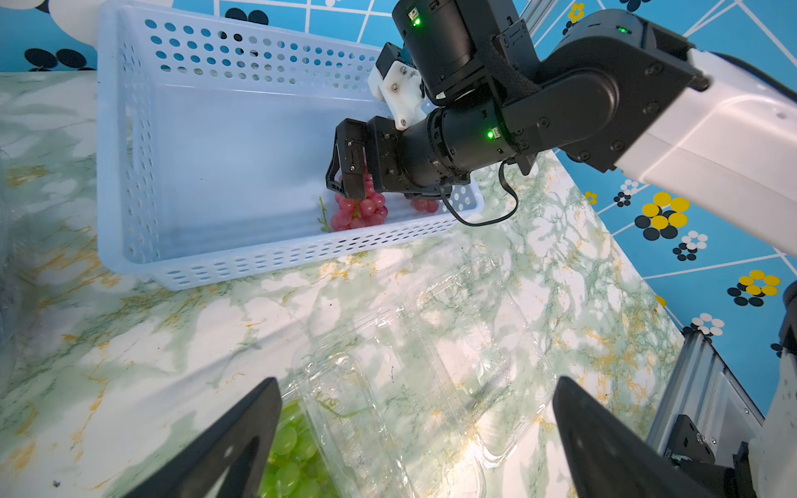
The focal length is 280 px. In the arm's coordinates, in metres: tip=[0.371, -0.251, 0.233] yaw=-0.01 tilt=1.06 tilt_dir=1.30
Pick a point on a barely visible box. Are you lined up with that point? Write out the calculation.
Barely visible box: pixel (345, 388)
Spot straight below the gripper: (317, 402)
Error right in the image ≈ 0.025 m
Error up in the image ≈ 0.012 m
Image right, in the arm's axes = (cos(yaw), sin(yaw)) = (cos(-0.01), sin(-0.01)) = (1.000, -0.010)
Image up, in the arm's axes = (-sin(yaw), cos(yaw)) = (0.010, 1.000)
Move = error right × image right + error up × image up = 0.025 × (1.000, -0.010) + 0.012 × (0.010, 1.000) = (0.025, 0.012) m
Target = tip + move = (0.371, -0.251) + (0.025, 0.012) = (0.396, -0.239) m
Length of the move = √(0.025² + 0.012²) = 0.028 m
Lined up (within 0.02 m)? 0.028 ≥ 0.02, so no
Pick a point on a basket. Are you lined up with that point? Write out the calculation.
Basket: pixel (128, 172)
Spot straight below the gripper: (317, 402)
Error right in the image ≈ -0.178 m
Error up in the image ≈ 0.146 m
Image right, in the arm's axes = (cos(yaw), sin(yaw)) = (cos(-0.01), sin(-0.01)) = (1.000, -0.010)
Image up, in the arm's axes = (-sin(yaw), cos(yaw)) = (0.010, 1.000)
Move = error right × image right + error up × image up = -0.178 × (1.000, -0.010) + 0.146 × (0.010, 1.000) = (-0.177, 0.148) m
Target = tip + move = (0.371, -0.251) + (-0.177, 0.148) = (0.194, -0.103) m
Length of the move = √((-0.177)² + 0.148²) = 0.231 m
Lined up (within 0.02 m)? 0.231 ≥ 0.02, so no
